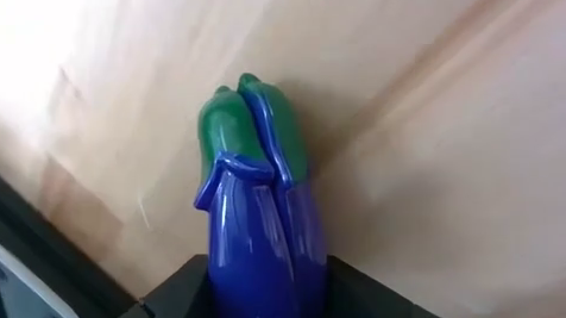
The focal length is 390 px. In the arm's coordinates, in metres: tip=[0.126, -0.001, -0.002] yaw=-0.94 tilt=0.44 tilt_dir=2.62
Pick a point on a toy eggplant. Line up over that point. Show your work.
Toy eggplant: at (268, 254)
Going straight down, the gripper lands at: (263, 272)
Error right in the image ≈ 0.007 m
Error up in the image ≈ 0.022 m
Image right, in the arm's axes = (cos(yaw), sin(yaw)) = (cos(-0.94), sin(-0.94)) = (0.590, -0.808)
Image up, in the arm's axes = (-sin(yaw), cos(yaw)) = (0.808, 0.590)
Move = error right * image right + error up * image up = 0.007 * (0.590, -0.808) + 0.022 * (0.808, 0.590) = (0.022, 0.007) m
Target = tip + move = (0.126, -0.001) + (0.022, 0.007) = (0.148, 0.006) m
Distance to move = sqrt(0.022^2 + 0.007^2) = 0.023 m
Lined up before the move (within 0.02 m)? 0.023 >= 0.02, so no
